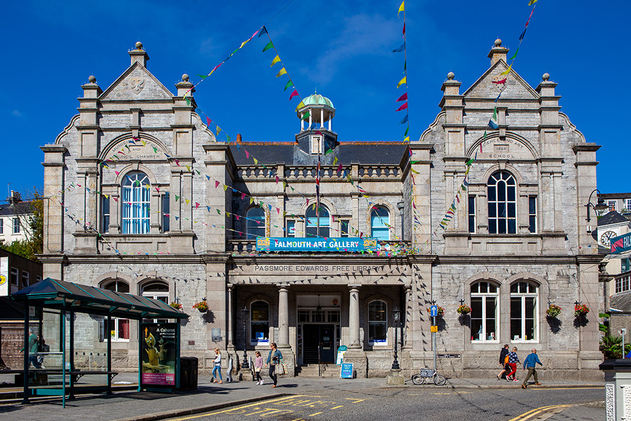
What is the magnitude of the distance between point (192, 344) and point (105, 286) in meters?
4.82

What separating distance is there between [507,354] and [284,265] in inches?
392

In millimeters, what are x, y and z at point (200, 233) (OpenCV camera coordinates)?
(-5050, 1030, 28234)

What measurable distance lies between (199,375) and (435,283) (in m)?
10.7

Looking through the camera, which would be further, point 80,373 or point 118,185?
point 118,185

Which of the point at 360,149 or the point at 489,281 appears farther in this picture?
the point at 360,149

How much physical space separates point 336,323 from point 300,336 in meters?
1.84

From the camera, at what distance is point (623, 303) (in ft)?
159

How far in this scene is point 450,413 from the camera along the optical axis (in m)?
16.2

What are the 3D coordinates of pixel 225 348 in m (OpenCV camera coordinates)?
(-3.81, 5.83, 27.14)

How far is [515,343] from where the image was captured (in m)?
27.4

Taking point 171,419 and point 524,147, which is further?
point 524,147

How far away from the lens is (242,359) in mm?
27391

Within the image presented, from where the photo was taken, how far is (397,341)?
2866cm

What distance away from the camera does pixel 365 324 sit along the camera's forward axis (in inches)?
1165

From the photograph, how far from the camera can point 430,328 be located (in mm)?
27125

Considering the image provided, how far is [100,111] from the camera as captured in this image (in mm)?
29078

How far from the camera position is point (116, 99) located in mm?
29203

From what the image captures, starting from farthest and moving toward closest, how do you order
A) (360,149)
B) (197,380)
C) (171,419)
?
(360,149) → (197,380) → (171,419)

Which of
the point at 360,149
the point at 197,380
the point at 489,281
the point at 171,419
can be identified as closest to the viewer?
the point at 171,419

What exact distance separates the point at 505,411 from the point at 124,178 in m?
19.5

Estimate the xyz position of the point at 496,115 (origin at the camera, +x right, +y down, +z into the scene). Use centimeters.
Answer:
(810, -423, 2859)

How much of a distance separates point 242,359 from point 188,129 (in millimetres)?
10475
